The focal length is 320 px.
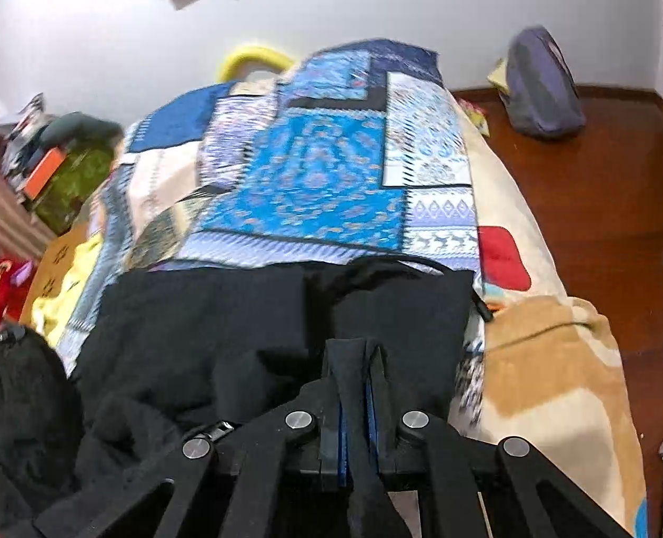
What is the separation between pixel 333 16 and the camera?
3.258 feet

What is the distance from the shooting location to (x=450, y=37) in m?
1.015

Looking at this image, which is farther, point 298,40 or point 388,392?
point 298,40

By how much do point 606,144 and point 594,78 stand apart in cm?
46.7

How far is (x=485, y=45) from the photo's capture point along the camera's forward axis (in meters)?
1.010

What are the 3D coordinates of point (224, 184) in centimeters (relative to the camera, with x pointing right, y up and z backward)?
(-16.5, 13.1, -47.2)

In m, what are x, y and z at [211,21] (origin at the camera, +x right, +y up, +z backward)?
(-0.512, 1.026, -0.983)

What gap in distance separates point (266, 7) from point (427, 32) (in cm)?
64.9

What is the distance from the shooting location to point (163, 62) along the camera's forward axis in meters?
1.116

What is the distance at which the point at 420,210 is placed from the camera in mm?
367

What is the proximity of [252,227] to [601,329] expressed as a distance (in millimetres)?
396

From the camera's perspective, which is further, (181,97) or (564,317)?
(181,97)

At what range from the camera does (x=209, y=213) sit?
40.1cm

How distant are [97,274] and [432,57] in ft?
2.805

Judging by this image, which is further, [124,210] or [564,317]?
[124,210]

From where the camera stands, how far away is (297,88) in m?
0.496

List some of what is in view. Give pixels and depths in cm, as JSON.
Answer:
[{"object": "quilt", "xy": [317, 181], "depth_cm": 44.3}, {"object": "grey backpack", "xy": [543, 86], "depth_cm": 86.9}]

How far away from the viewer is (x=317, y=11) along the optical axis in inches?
38.41
